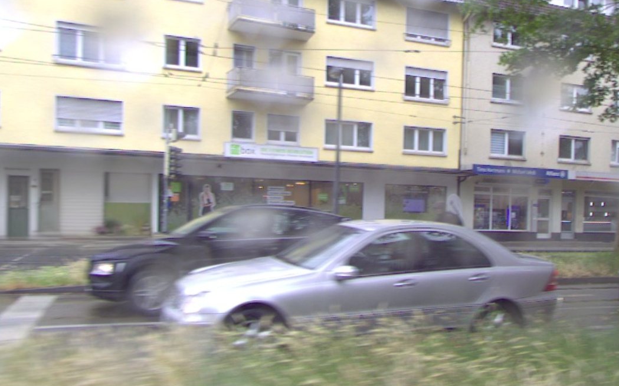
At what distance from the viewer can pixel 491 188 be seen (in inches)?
1168

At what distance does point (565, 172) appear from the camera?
2971cm

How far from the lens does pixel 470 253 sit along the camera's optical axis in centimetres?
647

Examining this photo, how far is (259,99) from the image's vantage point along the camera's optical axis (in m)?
25.9

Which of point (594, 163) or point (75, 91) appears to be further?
point (594, 163)

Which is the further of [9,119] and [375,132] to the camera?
[375,132]

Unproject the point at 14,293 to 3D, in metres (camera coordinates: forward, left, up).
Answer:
(9.87, 4.76, -1.59)

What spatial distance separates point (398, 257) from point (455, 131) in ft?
78.6

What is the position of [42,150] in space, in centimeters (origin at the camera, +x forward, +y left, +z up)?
(2334, 1011, 153)

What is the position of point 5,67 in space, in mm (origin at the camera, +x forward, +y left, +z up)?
(23066, 11231, 4477)

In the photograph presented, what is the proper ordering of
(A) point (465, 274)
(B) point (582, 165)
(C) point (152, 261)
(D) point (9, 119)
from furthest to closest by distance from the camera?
(B) point (582, 165)
(D) point (9, 119)
(C) point (152, 261)
(A) point (465, 274)

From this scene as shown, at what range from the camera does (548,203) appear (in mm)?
30688

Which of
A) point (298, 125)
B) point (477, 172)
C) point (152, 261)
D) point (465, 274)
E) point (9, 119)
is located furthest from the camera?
point (477, 172)

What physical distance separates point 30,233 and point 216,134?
26.3ft

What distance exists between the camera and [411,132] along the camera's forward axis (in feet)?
92.6

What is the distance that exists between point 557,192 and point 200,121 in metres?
19.2

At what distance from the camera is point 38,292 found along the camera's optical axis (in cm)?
984

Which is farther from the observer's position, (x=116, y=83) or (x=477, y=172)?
(x=477, y=172)

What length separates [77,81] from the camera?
2377cm

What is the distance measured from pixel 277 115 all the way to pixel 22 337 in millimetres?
13204

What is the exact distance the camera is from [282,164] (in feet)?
85.8

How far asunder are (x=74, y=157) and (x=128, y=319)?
17.7 metres

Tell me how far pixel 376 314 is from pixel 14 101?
843 inches
